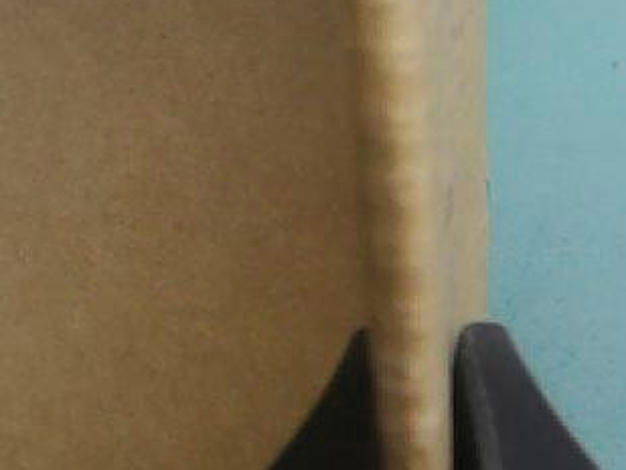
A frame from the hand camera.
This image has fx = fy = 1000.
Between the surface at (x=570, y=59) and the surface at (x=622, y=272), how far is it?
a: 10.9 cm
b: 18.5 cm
a

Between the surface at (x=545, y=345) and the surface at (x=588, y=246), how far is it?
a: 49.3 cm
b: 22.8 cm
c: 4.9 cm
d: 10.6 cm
c

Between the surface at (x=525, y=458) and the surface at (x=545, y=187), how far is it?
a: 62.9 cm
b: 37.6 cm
b

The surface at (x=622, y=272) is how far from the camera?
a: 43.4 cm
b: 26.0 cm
a

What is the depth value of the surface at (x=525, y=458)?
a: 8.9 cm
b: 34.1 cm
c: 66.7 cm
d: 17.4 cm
a

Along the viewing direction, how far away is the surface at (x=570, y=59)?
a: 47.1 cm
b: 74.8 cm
a

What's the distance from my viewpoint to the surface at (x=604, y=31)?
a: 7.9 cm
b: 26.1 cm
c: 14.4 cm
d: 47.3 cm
d

